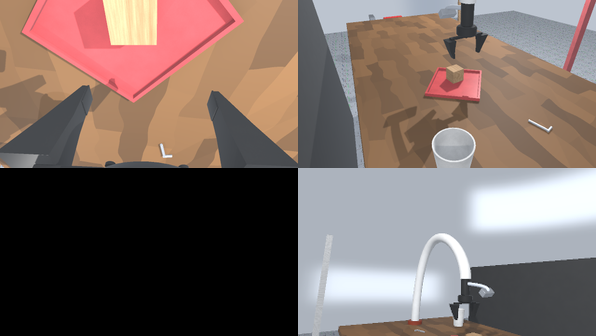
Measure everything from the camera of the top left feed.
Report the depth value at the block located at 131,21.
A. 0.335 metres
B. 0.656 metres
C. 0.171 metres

C.

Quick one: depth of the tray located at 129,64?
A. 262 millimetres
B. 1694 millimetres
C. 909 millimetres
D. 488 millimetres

A.

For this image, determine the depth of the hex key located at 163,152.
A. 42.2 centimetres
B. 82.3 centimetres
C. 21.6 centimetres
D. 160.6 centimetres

A.

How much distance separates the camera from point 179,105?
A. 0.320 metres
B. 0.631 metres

A.

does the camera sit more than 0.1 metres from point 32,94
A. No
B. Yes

B.

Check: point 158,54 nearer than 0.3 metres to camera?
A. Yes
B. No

A.

